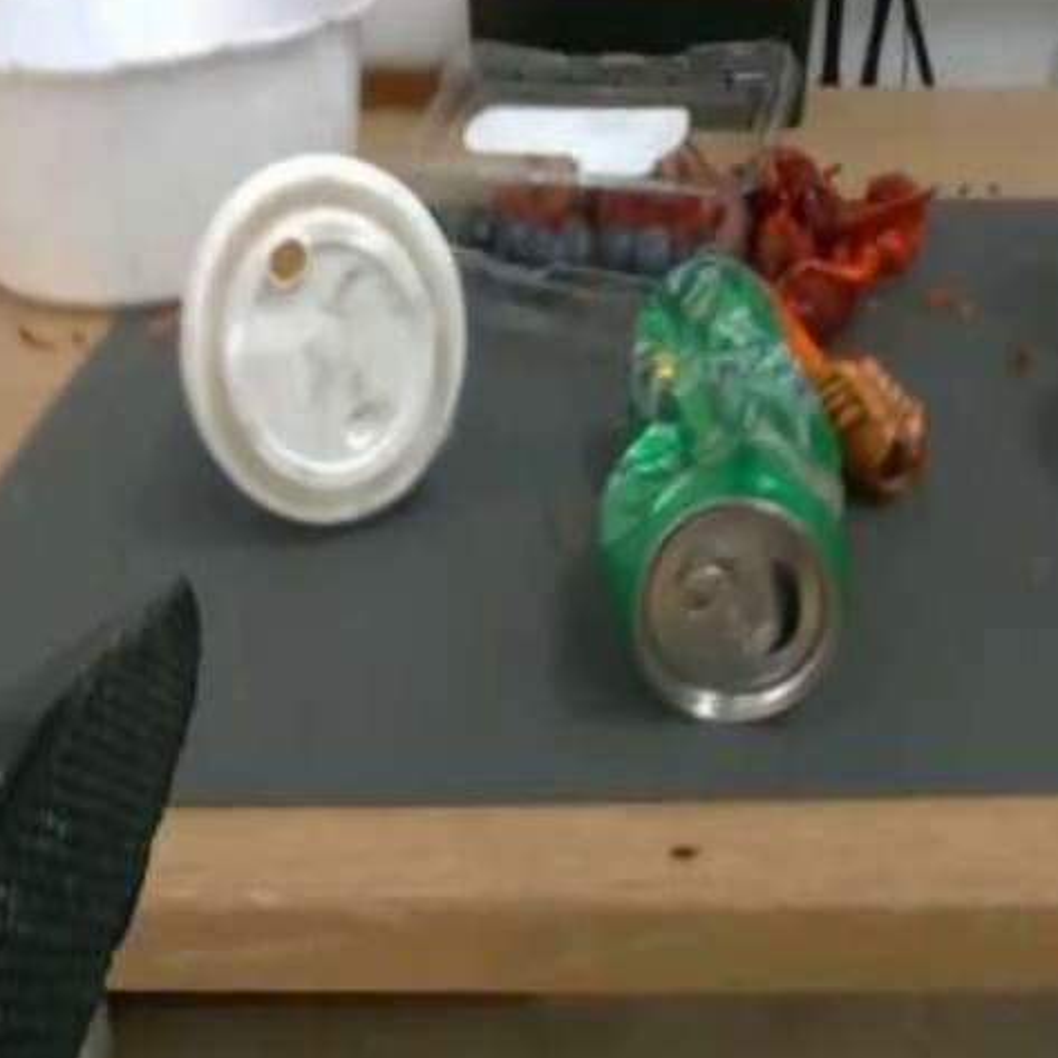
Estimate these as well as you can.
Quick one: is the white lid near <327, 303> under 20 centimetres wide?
yes

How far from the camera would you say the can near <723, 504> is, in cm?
roughly 27.2 centimetres

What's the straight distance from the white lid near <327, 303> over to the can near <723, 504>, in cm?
roughly 14.2 centimetres

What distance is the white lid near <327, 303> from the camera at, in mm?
roughly 344 millimetres

